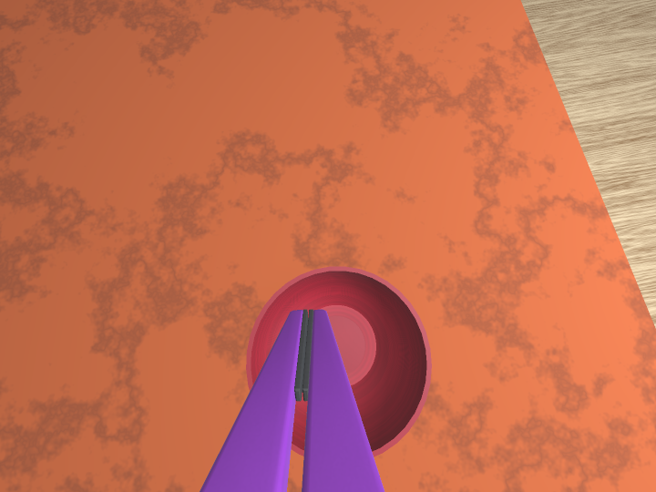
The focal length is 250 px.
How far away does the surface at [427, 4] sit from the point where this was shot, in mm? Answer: 269 mm
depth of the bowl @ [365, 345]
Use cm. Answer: 20.2 cm
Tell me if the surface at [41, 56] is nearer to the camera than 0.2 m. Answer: No
